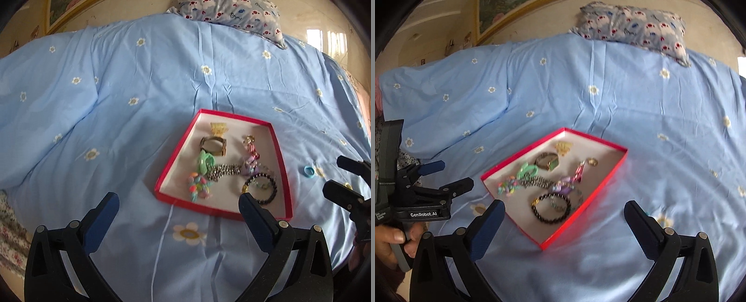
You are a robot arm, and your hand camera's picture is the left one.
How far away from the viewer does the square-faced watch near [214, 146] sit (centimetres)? Roughly 30.8 cm.
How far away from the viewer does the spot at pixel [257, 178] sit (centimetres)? Roughly 22.8 cm.
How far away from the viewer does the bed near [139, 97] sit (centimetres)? Roughly 55.7 cm.
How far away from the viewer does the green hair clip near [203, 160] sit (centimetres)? Roughly 25.3 cm.
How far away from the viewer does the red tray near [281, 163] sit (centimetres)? Roughly 22.9 cm.
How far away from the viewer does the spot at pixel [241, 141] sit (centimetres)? Roughly 31.8 cm.
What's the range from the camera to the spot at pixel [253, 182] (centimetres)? Roughly 22.4 cm.
